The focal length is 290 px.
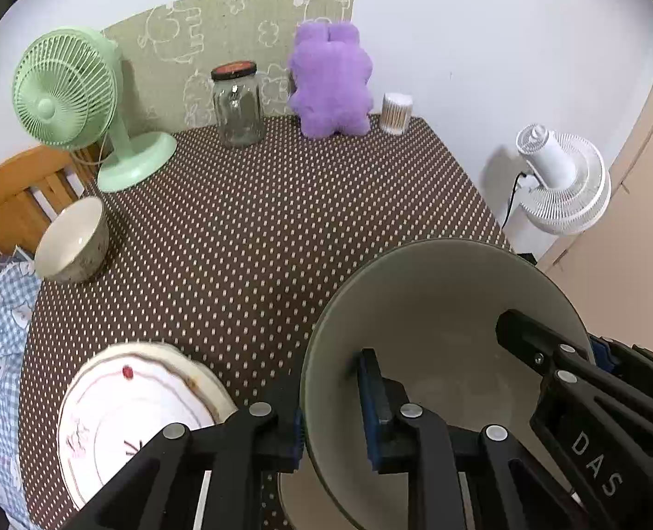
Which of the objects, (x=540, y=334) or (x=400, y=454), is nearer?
(x=400, y=454)

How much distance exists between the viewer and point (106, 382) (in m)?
0.17

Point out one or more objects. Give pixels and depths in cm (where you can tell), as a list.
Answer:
- worktop (257, 237): 32.3 cm
- green fan (72, 98)
- large bowl (442, 320): 12.6 cm
- small cream bowl (74, 241)
- purple plush toy (331, 84): 38.4 cm
- white fan (562, 181): 46.6 cm

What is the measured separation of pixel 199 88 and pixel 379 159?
1.209 ft

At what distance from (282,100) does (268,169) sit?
20.6 centimetres

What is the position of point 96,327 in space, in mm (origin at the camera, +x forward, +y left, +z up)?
(244, 267, -67)

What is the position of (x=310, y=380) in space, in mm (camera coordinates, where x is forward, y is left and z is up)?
(84, 5, -36)

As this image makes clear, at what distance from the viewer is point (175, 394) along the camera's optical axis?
0.17 meters

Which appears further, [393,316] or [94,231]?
[94,231]

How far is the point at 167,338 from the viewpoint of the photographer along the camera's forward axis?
9.68 inches

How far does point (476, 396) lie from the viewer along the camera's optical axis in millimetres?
128

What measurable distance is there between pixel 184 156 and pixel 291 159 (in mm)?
196

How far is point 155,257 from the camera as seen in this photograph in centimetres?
30.2

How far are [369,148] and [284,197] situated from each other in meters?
0.18

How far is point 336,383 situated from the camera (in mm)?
99

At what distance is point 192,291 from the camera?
27.8 centimetres

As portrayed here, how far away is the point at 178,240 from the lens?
318 mm

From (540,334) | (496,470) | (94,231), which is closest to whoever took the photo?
(496,470)
